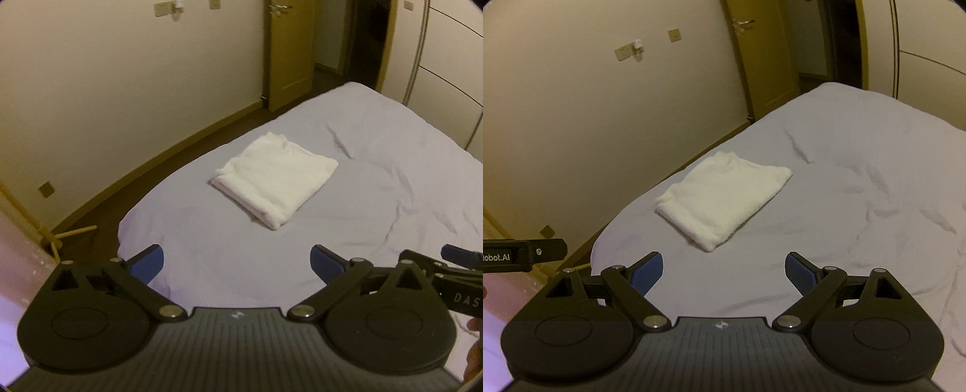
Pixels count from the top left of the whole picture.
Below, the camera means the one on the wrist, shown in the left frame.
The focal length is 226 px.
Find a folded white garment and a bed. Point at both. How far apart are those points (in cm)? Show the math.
Folded white garment: at (276, 179), depth ≈ 58.3 cm
Bed: at (377, 193), depth ≈ 60.7 cm
Gap across the image ≈ 32.6 cm
Depth gap = 60.7 − 58.3 = 2.4 cm
Total distance = √(gap across the image² + depth gap²) = √(32.6² + 2.4²) = 32.7 cm
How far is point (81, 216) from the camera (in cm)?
118.1
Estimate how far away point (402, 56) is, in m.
1.18
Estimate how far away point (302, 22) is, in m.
1.30
